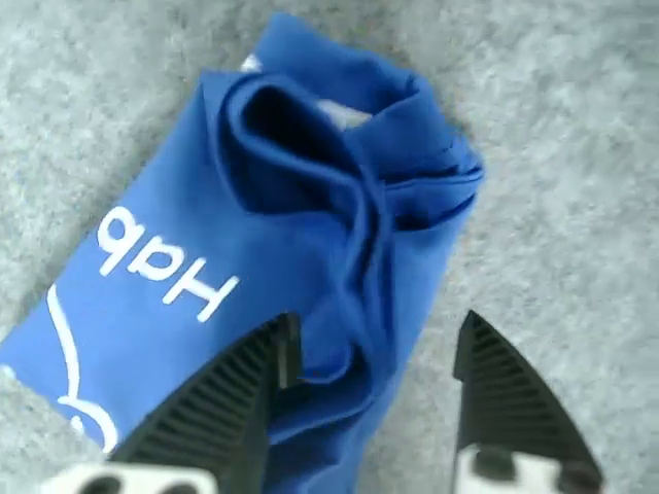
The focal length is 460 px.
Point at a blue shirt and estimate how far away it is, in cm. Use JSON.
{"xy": [279, 237], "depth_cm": 15.0}
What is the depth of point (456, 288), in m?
0.173
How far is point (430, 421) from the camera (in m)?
0.191
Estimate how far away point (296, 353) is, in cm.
12.0
